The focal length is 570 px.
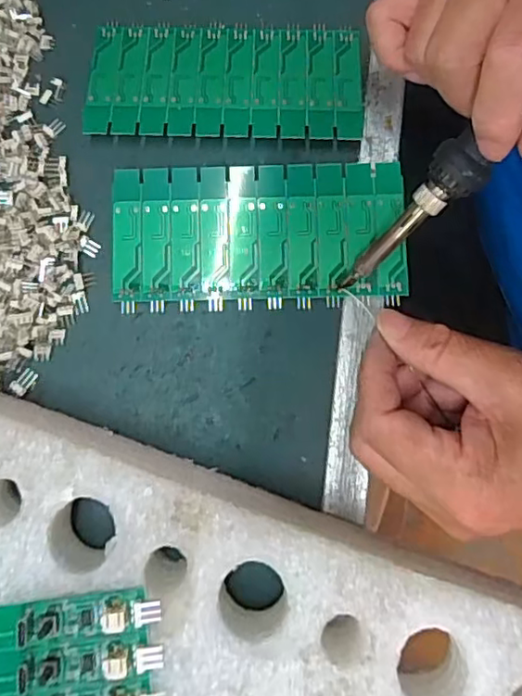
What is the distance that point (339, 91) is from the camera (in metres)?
0.259

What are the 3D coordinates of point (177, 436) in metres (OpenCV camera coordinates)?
(-0.038, 0.032, 0.285)

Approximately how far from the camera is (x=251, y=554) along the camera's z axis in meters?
0.254

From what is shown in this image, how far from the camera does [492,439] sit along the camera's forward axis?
23.3cm

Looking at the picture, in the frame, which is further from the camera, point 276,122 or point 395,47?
point 276,122

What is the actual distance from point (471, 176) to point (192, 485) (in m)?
0.166

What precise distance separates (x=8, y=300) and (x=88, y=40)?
140 mm

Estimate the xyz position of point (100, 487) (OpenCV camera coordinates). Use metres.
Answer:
(-0.063, 0.047, 0.254)

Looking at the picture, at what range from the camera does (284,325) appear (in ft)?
0.919

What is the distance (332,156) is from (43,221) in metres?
0.148

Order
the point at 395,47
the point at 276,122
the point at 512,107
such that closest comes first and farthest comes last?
the point at 512,107 → the point at 395,47 → the point at 276,122

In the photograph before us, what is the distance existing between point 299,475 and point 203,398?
5.4 centimetres

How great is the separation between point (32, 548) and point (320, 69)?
24.2 centimetres

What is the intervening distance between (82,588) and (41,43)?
0.248 metres

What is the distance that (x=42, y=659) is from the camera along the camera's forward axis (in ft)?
0.828

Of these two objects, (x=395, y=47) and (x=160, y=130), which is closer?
(x=395, y=47)

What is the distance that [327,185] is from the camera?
0.261m

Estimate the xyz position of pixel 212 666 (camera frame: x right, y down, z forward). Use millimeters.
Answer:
(-17, 106, 257)

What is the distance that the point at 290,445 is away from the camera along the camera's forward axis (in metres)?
0.284

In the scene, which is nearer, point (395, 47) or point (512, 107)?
point (512, 107)

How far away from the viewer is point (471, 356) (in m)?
0.241

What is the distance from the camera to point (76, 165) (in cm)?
27.5

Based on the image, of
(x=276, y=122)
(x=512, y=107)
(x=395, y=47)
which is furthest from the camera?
(x=276, y=122)
